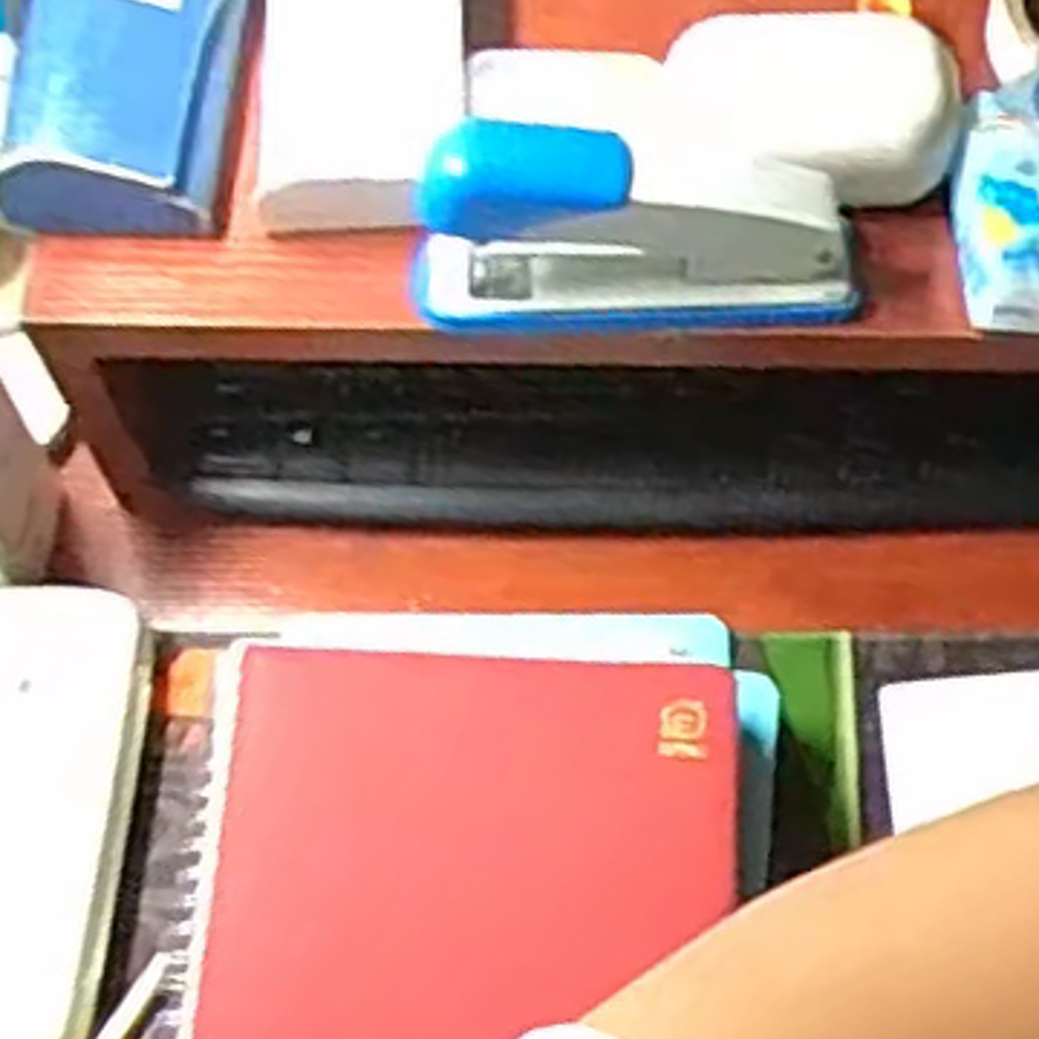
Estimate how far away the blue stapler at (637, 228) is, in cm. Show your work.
Edge pixels: (420, 225), (847, 225)
Actual size: about 12.4 cm
Size in pixels = 847 - 420 = 427 px
Focal length: about 1670 px
Distance = focal length * actual size / size in pixels = 1670 * 12.4 / 427 = 48.5 cm
